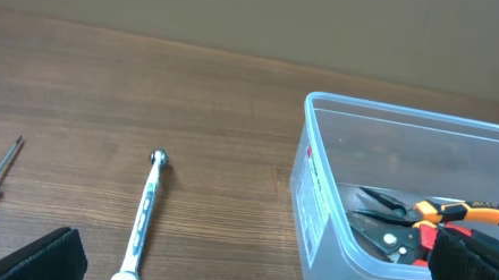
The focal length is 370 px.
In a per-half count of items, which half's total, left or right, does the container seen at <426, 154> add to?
right

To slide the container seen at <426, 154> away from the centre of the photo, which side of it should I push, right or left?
left

